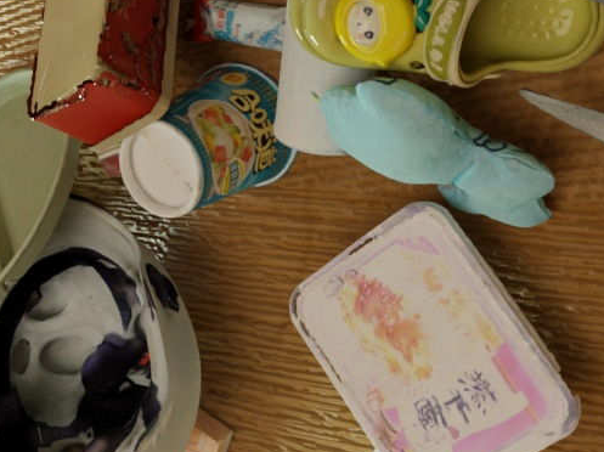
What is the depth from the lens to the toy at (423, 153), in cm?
68.8
